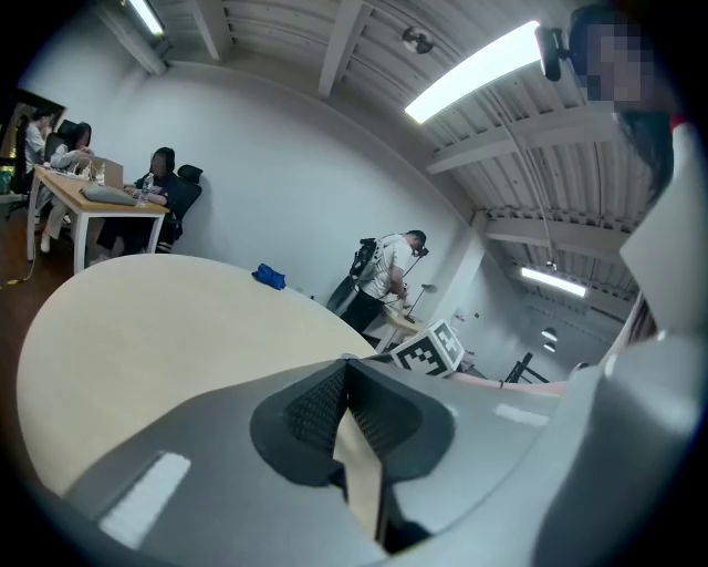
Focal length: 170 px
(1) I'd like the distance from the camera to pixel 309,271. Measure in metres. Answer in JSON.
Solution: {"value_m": 1.94}
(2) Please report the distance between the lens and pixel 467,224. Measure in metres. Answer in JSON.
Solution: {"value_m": 2.31}
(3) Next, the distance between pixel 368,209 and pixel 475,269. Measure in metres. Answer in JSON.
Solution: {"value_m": 2.02}
